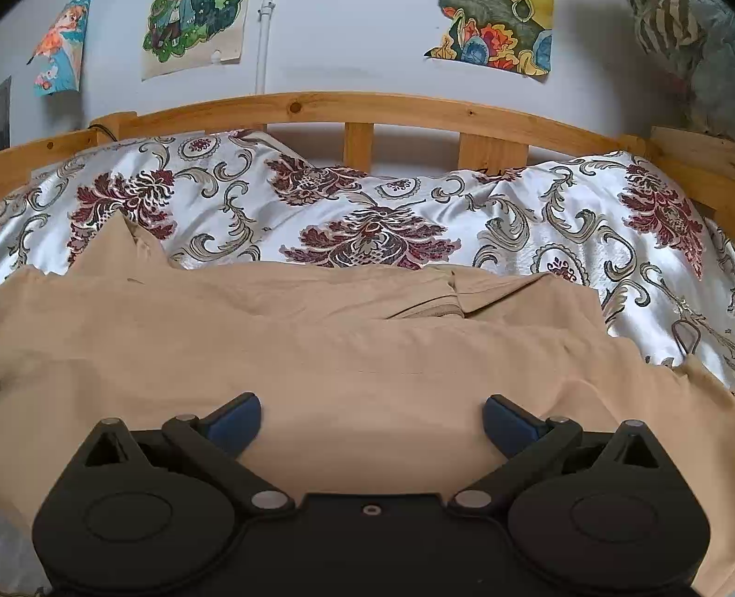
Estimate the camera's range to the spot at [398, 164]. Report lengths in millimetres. approx. 569 mm
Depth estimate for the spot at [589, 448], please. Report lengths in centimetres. approx. 7.1 cm
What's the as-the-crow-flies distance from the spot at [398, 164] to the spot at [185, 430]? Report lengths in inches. approx. 22.4 in
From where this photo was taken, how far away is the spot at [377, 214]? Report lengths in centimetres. approx. 41.5 cm
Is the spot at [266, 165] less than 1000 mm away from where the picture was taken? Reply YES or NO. YES
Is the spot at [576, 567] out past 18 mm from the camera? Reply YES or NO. YES
